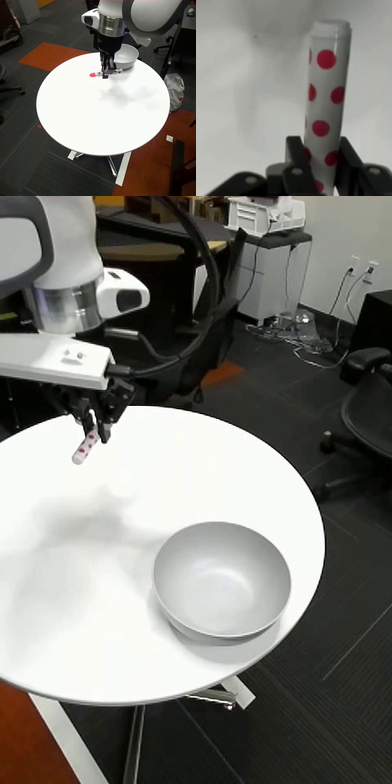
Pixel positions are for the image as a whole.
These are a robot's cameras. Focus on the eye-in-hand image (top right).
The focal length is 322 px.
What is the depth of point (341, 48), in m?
0.130
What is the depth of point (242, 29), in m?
0.266
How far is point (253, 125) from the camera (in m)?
0.304
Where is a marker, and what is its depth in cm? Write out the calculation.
Pixel: (326, 109)
Opposite edges: (305, 110), (343, 113)
Size in the image = sqrt((343 - 305)^2 + (113 - 110)^2) = 38 px
True size: about 1.7 cm
Distance from the camera = focal length * true size / size in the image = 322 * 1.7 / 38 = 14.4 cm
